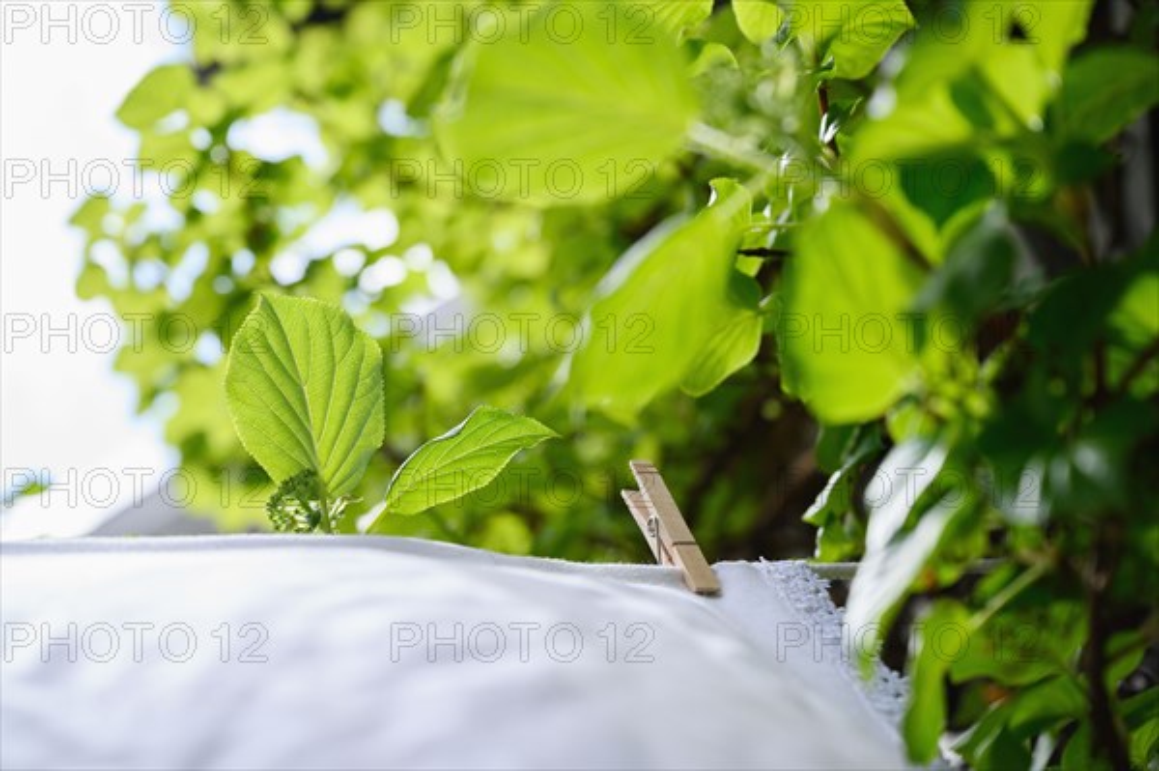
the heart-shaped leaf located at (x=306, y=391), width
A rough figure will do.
7 cm
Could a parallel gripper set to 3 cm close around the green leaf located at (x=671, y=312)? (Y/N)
N
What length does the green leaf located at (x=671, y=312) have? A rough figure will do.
8 cm
